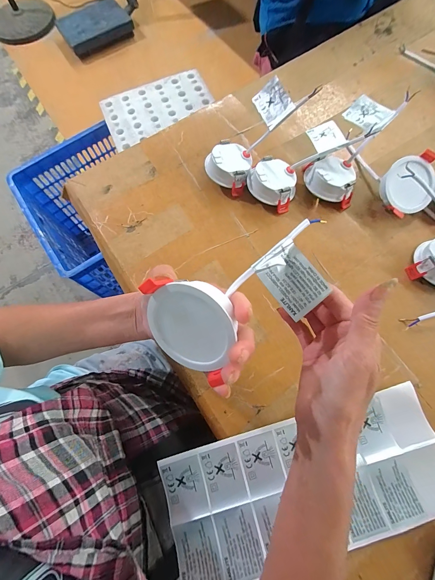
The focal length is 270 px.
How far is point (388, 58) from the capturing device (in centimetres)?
48.7

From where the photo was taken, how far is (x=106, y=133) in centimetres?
100.0

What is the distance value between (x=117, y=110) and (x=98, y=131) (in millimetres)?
110

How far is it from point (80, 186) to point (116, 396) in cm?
31.4

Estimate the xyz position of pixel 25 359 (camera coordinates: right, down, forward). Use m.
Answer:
(-0.230, 0.083, 0.326)

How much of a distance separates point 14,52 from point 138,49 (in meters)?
0.918

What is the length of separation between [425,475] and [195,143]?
52.2cm

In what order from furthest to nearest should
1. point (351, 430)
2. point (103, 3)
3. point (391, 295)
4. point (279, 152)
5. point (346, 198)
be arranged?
1. point (103, 3)
2. point (279, 152)
3. point (346, 198)
4. point (391, 295)
5. point (351, 430)

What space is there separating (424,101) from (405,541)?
602 millimetres

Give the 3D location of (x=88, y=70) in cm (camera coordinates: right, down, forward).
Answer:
(-89.5, -152.5, 189.6)

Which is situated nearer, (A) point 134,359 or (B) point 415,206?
(B) point 415,206

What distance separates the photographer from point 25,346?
0.306m

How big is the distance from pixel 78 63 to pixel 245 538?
2.652 meters

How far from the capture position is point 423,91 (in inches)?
17.74

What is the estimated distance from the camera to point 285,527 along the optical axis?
0.684 feet

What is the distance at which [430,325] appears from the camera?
33.6 centimetres

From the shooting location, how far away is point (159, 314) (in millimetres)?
207

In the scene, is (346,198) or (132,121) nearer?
(346,198)

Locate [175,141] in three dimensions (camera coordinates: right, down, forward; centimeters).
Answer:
(-6.9, -24.0, 44.1)

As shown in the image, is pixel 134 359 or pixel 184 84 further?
pixel 184 84

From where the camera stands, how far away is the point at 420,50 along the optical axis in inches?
19.50

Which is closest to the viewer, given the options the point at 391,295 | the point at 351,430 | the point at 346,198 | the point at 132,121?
the point at 351,430

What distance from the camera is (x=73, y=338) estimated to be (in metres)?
0.303
